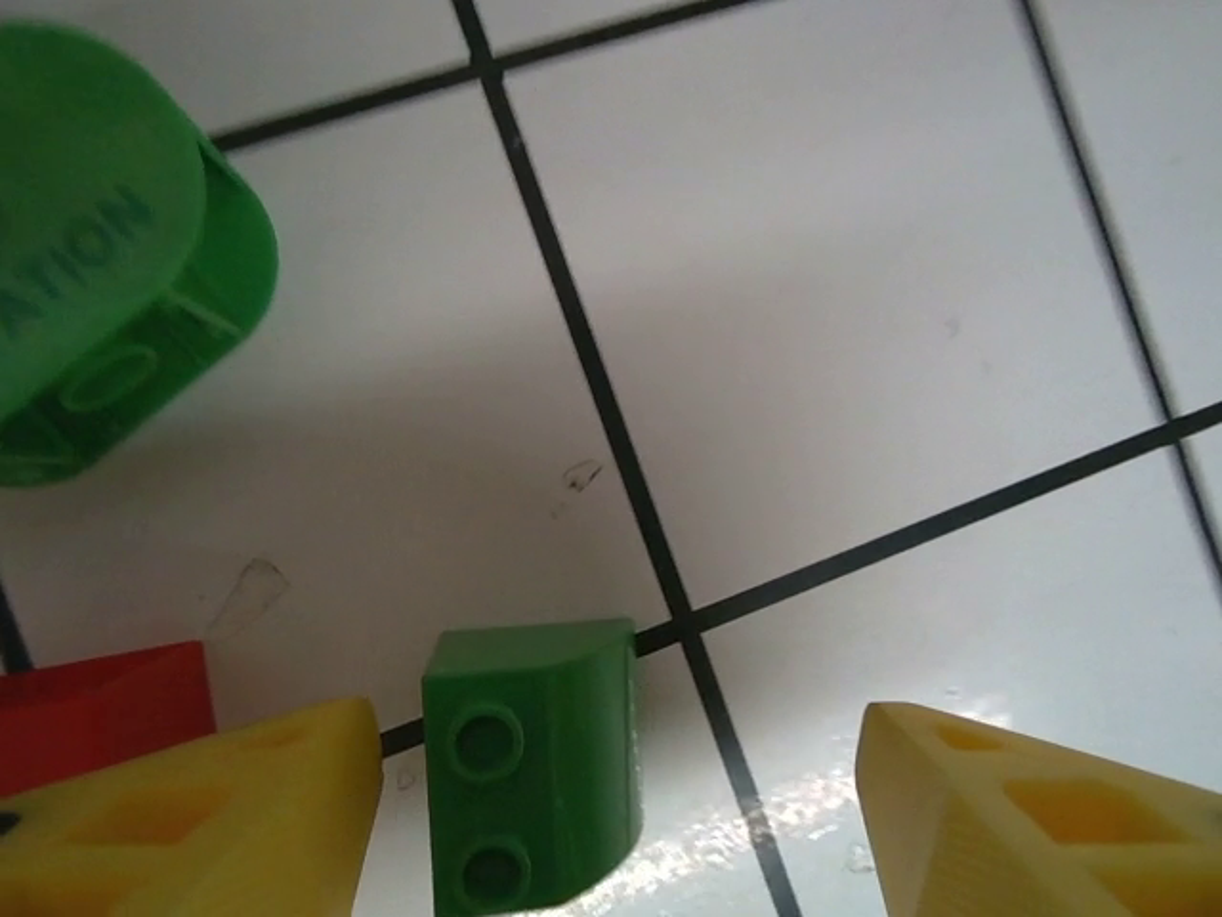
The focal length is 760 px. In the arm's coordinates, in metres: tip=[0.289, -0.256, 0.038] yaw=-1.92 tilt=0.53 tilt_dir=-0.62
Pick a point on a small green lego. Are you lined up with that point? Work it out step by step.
Small green lego: pixel (529, 765)
Spot straight below the gripper: (608, 718)
Error right in the picture ≈ -0.010 m
Error up in the picture ≈ -0.004 m
Picture right, in the arm's axes = (cos(yaw), sin(yaw)) = (cos(-1.92), sin(-1.92)) = (-0.342, -0.940)
Picture up, in the arm's axes = (-sin(yaw), cos(yaw)) = (0.940, -0.342)
Move = error right × picture right + error up × picture up = -0.010 × (-0.342, -0.940) + (-0.004) × (0.940, -0.342) = (0.000, 0.011) m
New position = tip + move = (0.289, -0.256) + (0.000, 0.011) = (0.289, -0.245) m
Distance to move = √(0.000² + 0.011²) = 0.011 m
Lined up (within 0.02 m)? 0.011 < 0.02, so yes
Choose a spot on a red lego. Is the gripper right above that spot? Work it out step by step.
Red lego: pixel (96, 707)
Spot straight below the gripper: (608, 718)
Error right in the picture ≈ -0.062 m
Error up in the picture ≈ 0.004 m
Picture right, in the arm's axes = (cos(yaw), sin(yaw)) = (cos(-1.92), sin(-1.92)) = (-0.342, -0.940)
Picture up, in the arm's axes = (-sin(yaw), cos(yaw)) = (0.940, -0.342)
Move = error right × picture right + error up × picture up = -0.062 × (-0.342, -0.940) + 0.004 × (0.940, -0.342) = (0.025, 0.057) m
New position = tip + move = (0.289, -0.256) + (0.025, 0.057) = (0.314, -0.199) m
Distance to move = √(0.025² + 0.057²) = 0.062 m
Lined up (within 0.02 m)? 0.062 ≥ 0.02, so no
